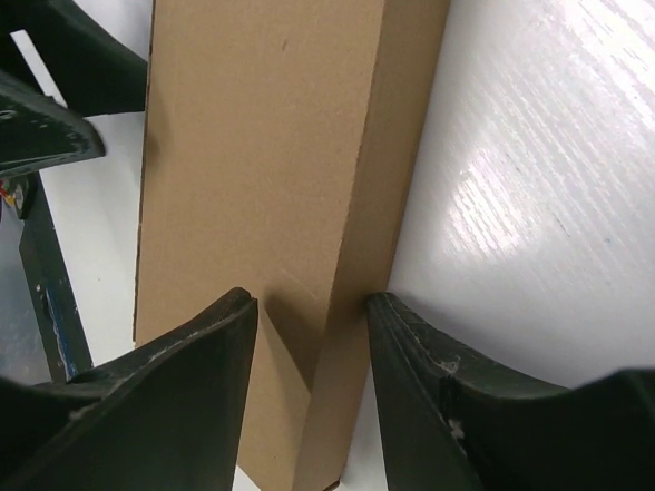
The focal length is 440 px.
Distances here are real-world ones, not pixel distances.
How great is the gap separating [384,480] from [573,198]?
0.122 m

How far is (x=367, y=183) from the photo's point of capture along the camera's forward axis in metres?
0.127

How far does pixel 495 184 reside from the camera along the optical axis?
0.422 ft

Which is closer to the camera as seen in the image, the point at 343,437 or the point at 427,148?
the point at 427,148

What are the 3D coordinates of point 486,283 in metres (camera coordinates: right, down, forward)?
(0.048, 0.011, 0.133)

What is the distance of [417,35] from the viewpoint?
12.2cm

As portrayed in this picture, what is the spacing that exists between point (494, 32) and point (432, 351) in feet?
0.305

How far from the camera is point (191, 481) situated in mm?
75

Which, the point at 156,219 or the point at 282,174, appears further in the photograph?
the point at 156,219

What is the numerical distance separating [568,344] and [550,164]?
4.9cm

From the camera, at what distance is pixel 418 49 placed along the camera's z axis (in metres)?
0.124

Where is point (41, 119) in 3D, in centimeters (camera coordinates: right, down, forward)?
(-11.8, -5.2, 17.6)

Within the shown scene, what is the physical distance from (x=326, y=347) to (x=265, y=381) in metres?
0.033

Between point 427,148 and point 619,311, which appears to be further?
point 427,148

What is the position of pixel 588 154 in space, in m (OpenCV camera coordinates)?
(0.067, -0.023, 0.112)

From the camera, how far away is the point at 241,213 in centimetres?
16.0

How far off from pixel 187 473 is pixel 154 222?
15.6 centimetres

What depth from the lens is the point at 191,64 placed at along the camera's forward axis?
17.3 centimetres

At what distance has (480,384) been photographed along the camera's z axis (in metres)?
0.068

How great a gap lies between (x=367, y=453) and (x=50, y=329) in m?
0.424

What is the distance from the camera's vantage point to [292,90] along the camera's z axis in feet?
0.445

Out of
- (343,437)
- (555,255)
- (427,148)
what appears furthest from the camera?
(343,437)

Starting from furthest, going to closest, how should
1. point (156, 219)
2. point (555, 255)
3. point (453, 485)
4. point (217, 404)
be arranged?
1. point (156, 219)
2. point (555, 255)
3. point (217, 404)
4. point (453, 485)
